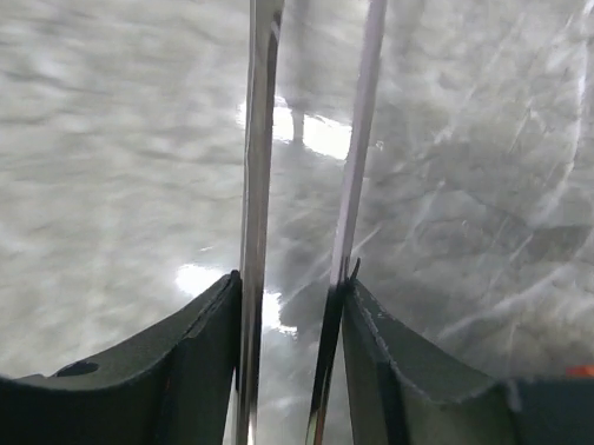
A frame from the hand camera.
camera to pixel 382,88 distance pls -> ~17.0 cm.
camera to pixel 22,44 distance pls -> ~19.5 cm.
camera to pixel 270,410 distance pls -> ~19.1 cm.
camera to pixel 87,66 distance pls -> ~19.1 cm.
camera to pixel 257,31 distance pls -> ~17.7 cm.
camera to pixel 25,230 distance pls -> ~20.4 cm.
